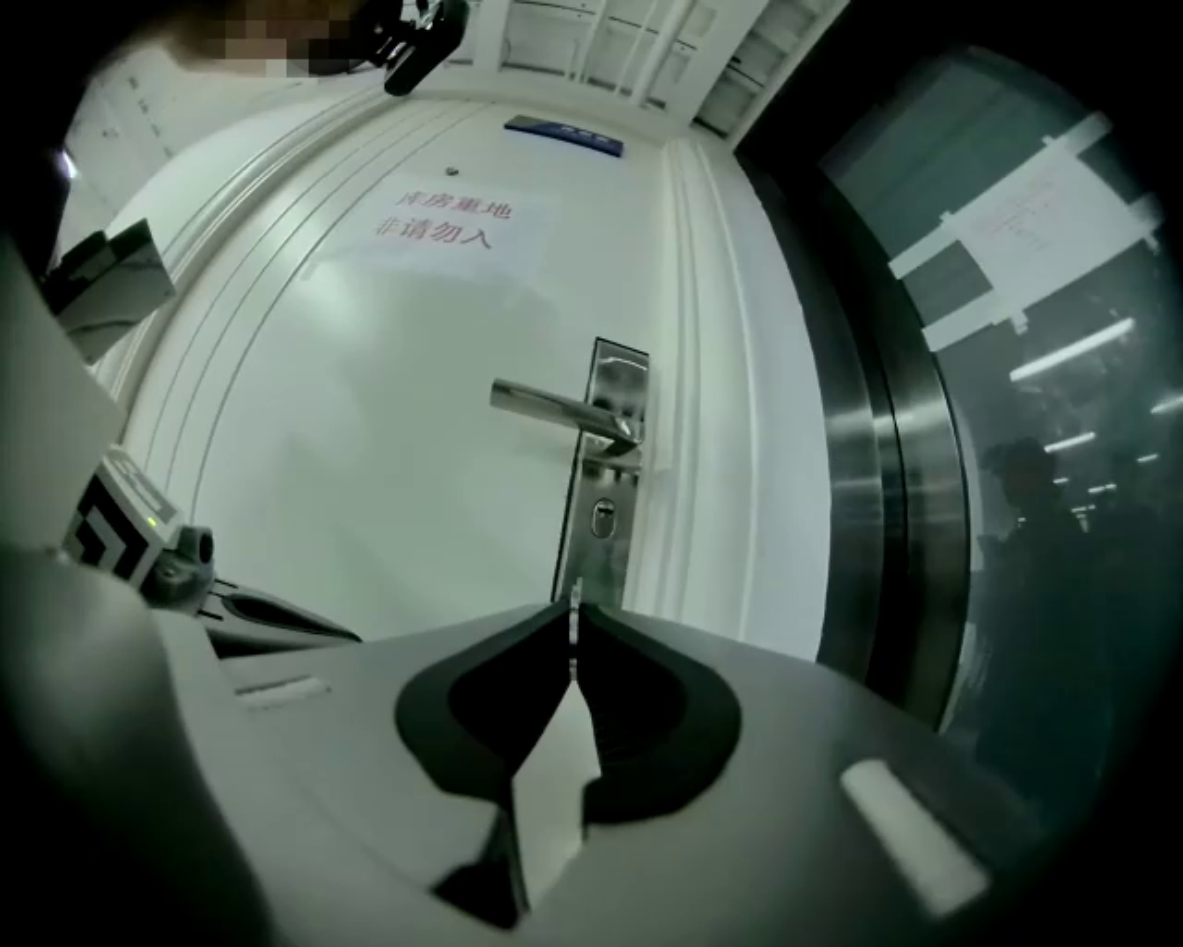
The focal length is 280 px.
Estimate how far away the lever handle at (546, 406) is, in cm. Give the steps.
Real size ≈ 11.1 cm
Endpoints: (492, 391), (627, 429)
Apparent size = sqrt((627 - 492)^2 + (429 - 391)^2) = 140 px
Distance = focal length * real size / apparent size = 280 * 11.1 / 140 = 22.2 cm
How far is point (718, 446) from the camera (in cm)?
27.5
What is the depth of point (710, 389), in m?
0.292
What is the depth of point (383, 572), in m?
0.209
